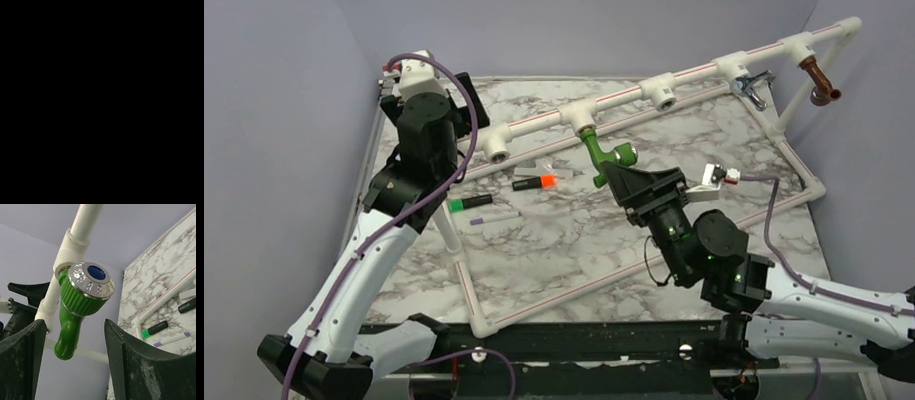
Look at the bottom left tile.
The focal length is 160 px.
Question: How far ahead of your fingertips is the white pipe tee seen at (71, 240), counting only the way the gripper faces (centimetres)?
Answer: 10.1 cm

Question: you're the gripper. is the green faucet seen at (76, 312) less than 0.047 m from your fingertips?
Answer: Yes

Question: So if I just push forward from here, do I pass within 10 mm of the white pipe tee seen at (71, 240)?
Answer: No

